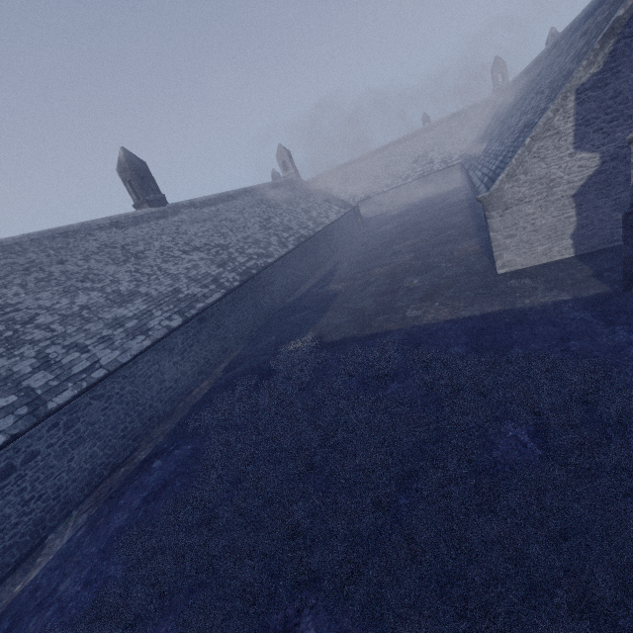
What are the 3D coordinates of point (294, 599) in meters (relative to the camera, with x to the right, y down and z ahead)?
(-0.36, 4.56, 5.09)

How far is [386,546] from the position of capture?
4.88m

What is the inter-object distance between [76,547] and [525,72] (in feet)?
140

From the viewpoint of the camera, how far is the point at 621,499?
14.4 feet

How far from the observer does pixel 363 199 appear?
48.3 metres

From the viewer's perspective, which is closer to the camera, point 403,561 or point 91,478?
point 403,561

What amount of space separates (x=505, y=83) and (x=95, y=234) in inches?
2026

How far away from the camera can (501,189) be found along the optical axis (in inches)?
467

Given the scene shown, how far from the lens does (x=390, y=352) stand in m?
10.4

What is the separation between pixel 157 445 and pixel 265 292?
11.3 meters

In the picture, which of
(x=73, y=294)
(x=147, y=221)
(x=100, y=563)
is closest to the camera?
(x=100, y=563)

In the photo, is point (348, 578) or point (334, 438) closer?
point (348, 578)

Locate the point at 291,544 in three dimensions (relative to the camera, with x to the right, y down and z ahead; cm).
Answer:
(-44, 399, 554)

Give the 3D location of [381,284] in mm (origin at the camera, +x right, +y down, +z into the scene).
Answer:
(3636, -1804, 17766)

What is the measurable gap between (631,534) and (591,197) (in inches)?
457

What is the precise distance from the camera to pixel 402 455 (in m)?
6.48

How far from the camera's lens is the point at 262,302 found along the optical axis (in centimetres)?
1983

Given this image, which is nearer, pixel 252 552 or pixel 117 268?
pixel 252 552

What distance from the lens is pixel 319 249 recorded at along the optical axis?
28828mm

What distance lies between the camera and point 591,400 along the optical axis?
19.6 feet

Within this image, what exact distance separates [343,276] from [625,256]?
15.4 meters

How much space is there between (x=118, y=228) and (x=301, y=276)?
12.3 m

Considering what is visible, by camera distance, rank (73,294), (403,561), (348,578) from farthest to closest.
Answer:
(73,294)
(348,578)
(403,561)
